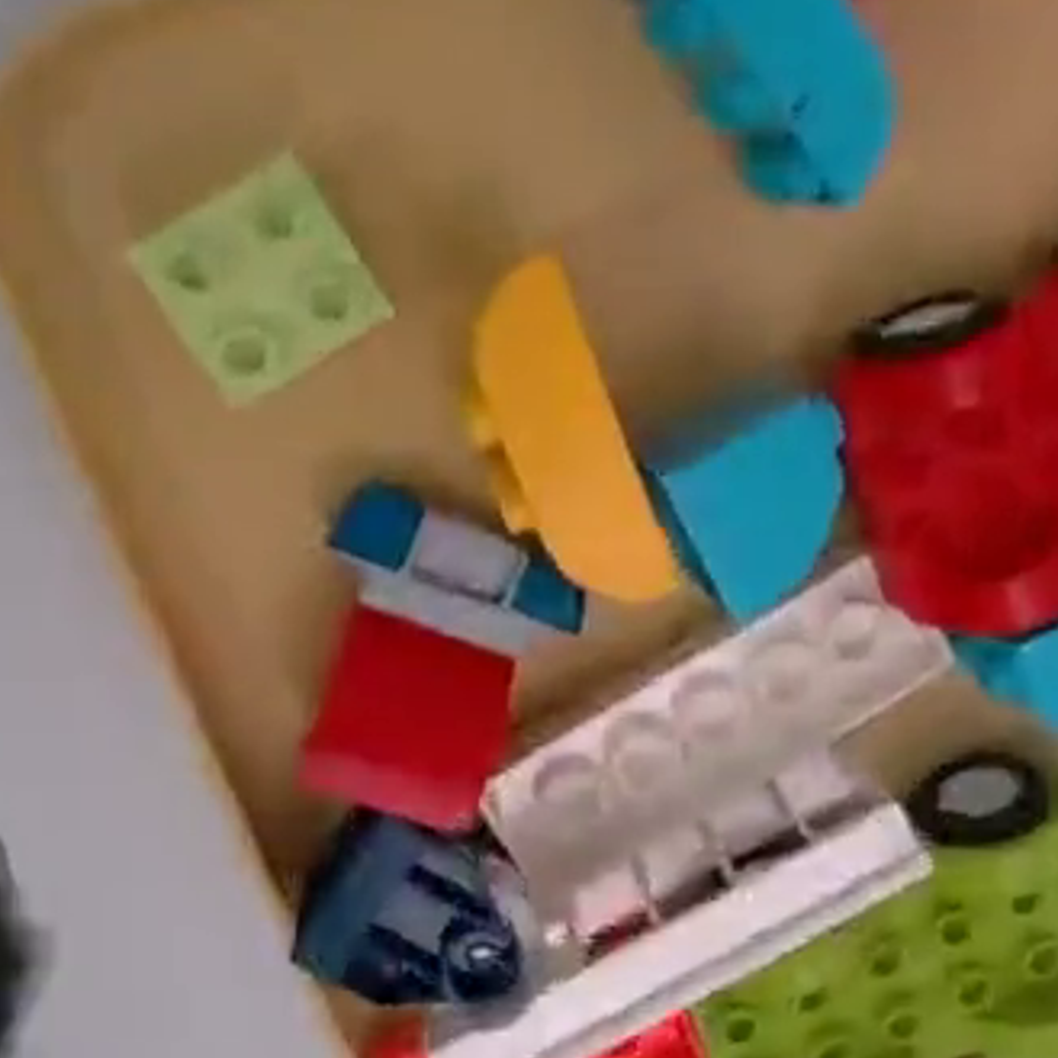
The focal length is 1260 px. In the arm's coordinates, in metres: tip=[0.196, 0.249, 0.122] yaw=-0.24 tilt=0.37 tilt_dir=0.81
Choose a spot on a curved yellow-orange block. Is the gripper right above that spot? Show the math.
Curved yellow-orange block: at (564, 429)
Where the gripper would land: (444, 518)
Offset right in the picture ≈ 0.019 m
Offset up in the picture ≈ 0.019 m
Picture right, in the arm's axes = (cos(yaw), sin(yaw)) = (cos(-0.24), sin(-0.24)) = (0.971, -0.238)
Picture up, in the arm's axes = (-sin(yaw), cos(yaw)) = (0.238, 0.971)
Move = offset right × picture right + offset up × picture up = 0.019 × (0.971, -0.238) + 0.019 × (0.238, 0.971) = (0.023, 0.014) m
New position = tip + move = (0.196, 0.249) + (0.023, 0.014) = (0.219, 0.263) m
Distance to move = √(0.023² + 0.014²) = 0.027 m
Lined up (within 0.02 m)? 0.027 ≥ 0.02, so no
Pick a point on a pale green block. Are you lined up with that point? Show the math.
Pale green block: at (262, 281)
Where the gripper would land: (444, 518)
Offset right in the picture ≈ -0.030 m
Offset up in the picture ≈ 0.044 m
Picture right, in the arm's axes = (cos(yaw), sin(yaw)) = (cos(-0.24), sin(-0.24)) = (0.971, -0.238)
Picture up, in the arm's axes = (-sin(yaw), cos(yaw)) = (0.238, 0.971)
Move = offset right × picture right + offset up × picture up = -0.030 × (0.971, -0.238) + 0.044 × (0.238, 0.971) = (-0.019, 0.050) m
New position = tip + move = (0.196, 0.249) + (-0.019, 0.050) = (0.177, 0.299) m
Distance to move = √((-0.019)² + 0.050²) = 0.053 m
Lined up (within 0.02 m)? 0.053 ≥ 0.02, so no
